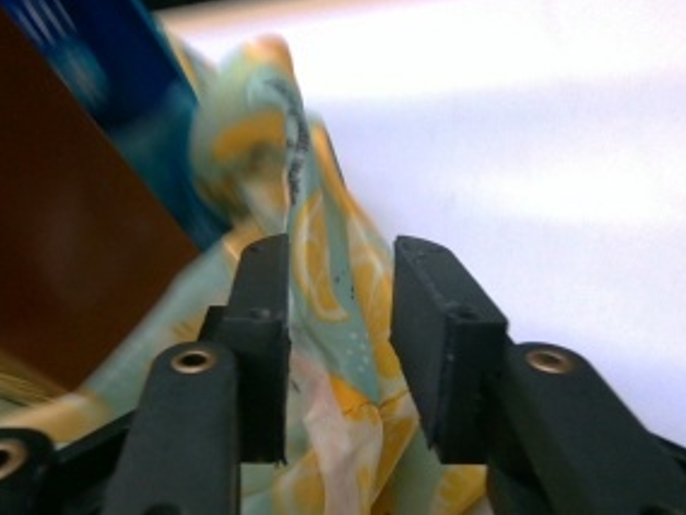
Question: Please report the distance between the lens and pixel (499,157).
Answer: around 22.9 centimetres

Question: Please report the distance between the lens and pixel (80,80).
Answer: around 13.2 centimetres

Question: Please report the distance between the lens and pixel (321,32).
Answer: around 35.1 centimetres

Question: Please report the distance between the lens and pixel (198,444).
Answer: around 5.3 centimetres

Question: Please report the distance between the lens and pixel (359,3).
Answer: around 36.8 centimetres

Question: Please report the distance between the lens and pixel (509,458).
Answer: around 6.9 centimetres

